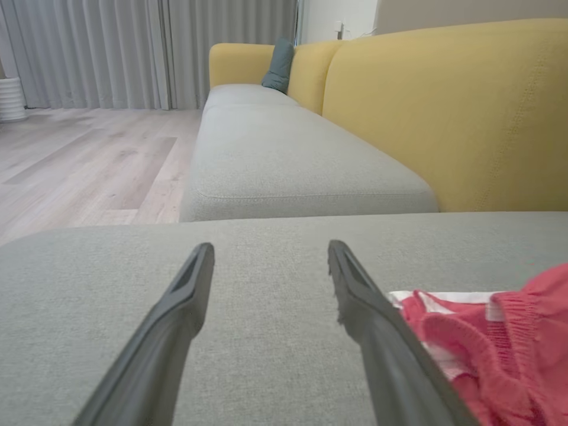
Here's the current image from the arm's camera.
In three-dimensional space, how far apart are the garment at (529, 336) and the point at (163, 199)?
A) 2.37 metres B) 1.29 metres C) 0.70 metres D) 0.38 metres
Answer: B
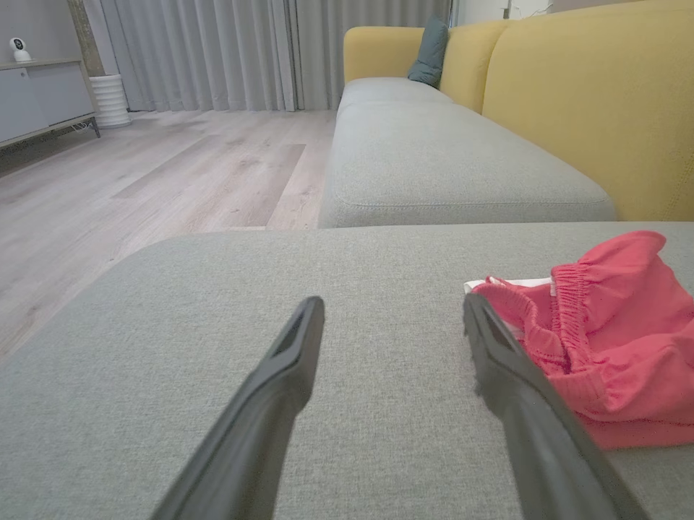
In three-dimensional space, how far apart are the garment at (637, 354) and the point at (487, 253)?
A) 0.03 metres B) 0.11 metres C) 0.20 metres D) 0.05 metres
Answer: C
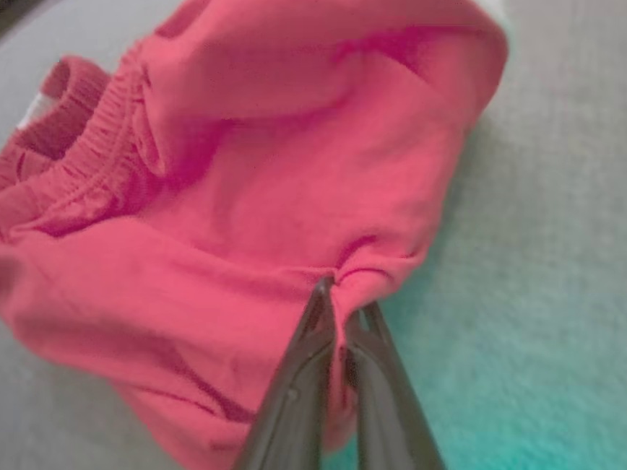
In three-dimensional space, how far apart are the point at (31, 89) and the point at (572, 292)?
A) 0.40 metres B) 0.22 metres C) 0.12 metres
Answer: A
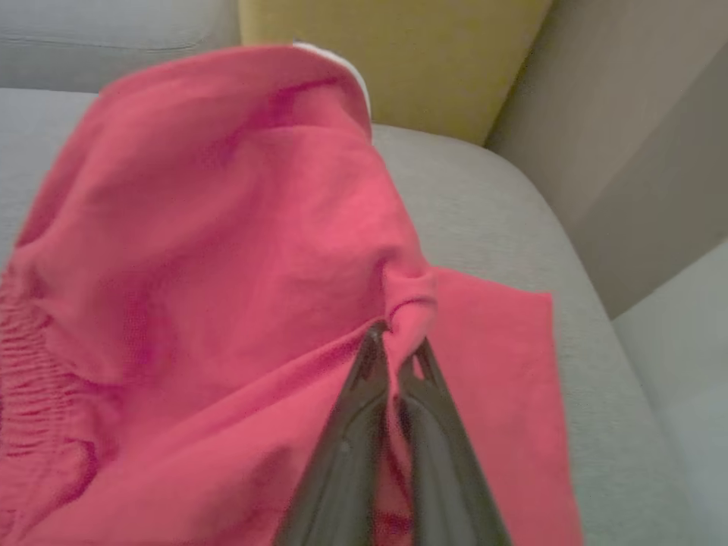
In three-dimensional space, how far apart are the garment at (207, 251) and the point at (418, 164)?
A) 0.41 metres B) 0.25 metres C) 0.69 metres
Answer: B
